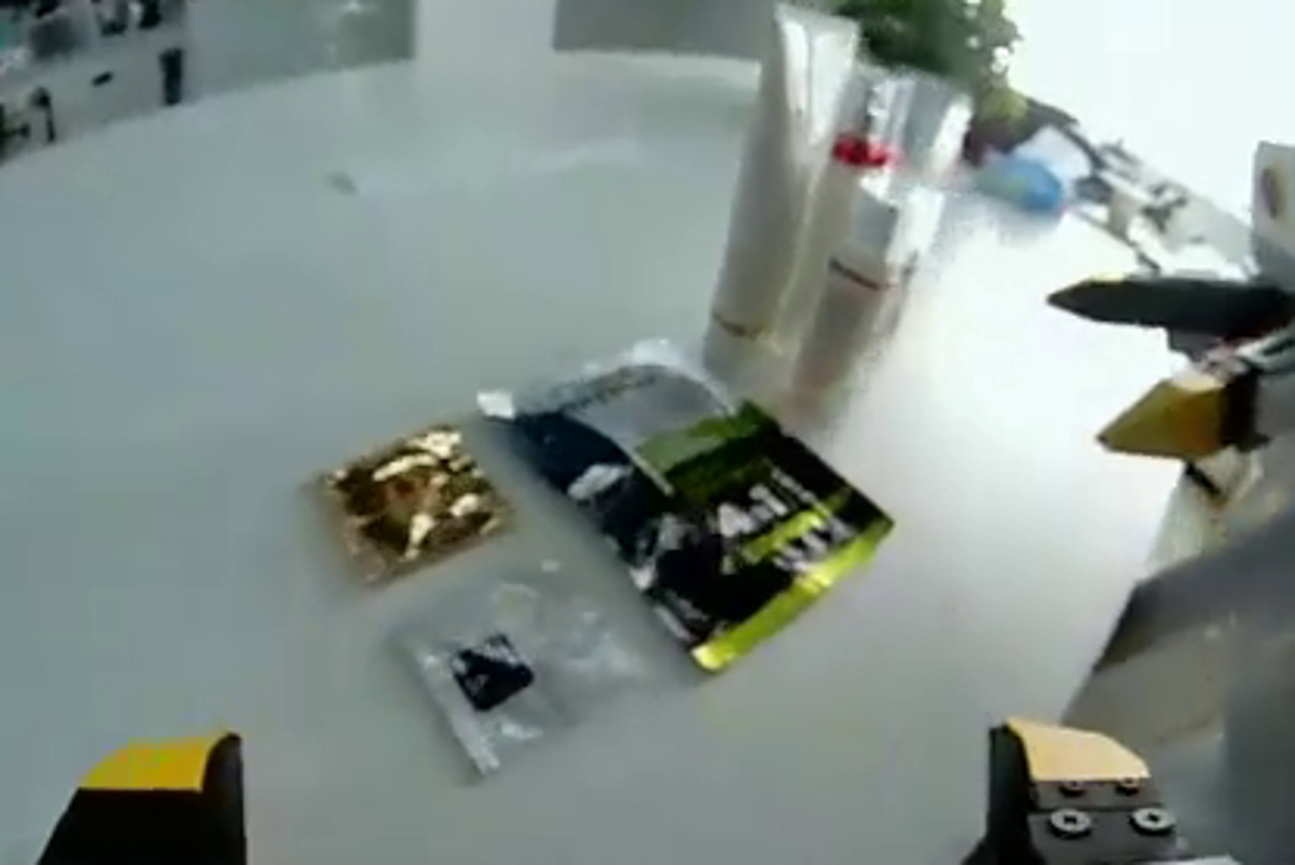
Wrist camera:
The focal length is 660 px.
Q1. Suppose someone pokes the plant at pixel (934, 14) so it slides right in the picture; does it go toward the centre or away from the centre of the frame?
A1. away from the centre

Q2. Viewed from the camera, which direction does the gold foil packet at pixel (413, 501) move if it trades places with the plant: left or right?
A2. right

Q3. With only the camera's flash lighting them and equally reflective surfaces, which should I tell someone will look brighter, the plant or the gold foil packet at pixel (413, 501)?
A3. the gold foil packet

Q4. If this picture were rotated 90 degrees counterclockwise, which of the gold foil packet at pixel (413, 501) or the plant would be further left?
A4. the plant

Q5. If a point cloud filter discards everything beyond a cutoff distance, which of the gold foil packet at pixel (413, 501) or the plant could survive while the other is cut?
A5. the gold foil packet

